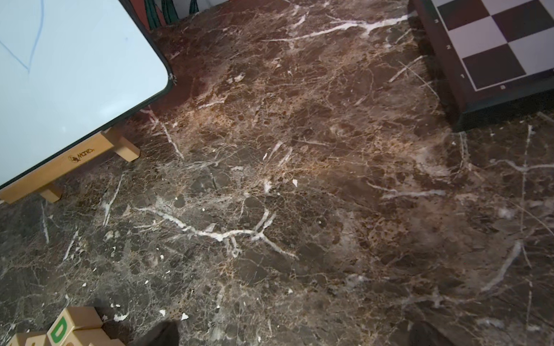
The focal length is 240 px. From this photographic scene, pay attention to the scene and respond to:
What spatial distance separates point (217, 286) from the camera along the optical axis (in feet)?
0.758

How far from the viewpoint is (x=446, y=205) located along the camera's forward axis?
182 mm

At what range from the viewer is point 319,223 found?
0.217 metres

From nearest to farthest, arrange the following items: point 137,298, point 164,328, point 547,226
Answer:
point 164,328 < point 547,226 < point 137,298

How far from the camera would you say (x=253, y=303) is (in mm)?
210

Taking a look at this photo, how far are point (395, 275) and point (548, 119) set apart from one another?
6.54 inches

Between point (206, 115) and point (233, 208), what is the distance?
14.2cm

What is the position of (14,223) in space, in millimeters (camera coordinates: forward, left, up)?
(418, 431, -80)

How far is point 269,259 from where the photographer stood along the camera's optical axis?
222mm

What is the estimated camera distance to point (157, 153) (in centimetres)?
34.8

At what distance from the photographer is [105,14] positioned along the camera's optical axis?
25.9cm

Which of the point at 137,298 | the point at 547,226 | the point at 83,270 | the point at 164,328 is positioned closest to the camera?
the point at 164,328

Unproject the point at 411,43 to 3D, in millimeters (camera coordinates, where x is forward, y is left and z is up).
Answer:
(258, -143, 127)

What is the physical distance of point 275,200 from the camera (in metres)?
0.245

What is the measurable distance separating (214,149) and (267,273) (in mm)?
160

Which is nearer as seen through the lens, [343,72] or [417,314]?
[417,314]

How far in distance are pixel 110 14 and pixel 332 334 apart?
0.341 metres

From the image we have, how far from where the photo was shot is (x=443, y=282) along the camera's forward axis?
0.533ft

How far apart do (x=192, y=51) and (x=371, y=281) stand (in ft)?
1.336

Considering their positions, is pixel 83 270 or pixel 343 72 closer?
pixel 343 72

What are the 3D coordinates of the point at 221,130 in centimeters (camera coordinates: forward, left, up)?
(31.6, 6.8, 4.9)

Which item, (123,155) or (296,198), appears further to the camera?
(123,155)

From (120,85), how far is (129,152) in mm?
92
